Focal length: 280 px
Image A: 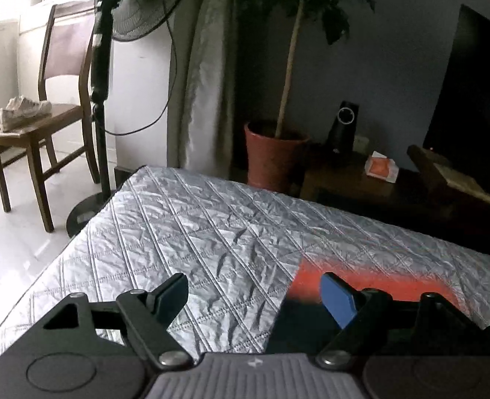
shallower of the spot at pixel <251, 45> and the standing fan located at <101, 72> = the standing fan located at <101, 72>
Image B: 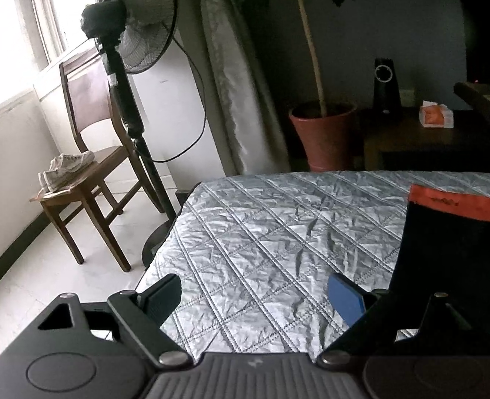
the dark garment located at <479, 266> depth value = 8.4 inches
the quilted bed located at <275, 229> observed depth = 14.4 inches
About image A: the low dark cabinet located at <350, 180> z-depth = 36.0 inches
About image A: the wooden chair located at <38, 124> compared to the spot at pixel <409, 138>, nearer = the wooden chair located at <38, 124>
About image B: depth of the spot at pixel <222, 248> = 14.3 inches
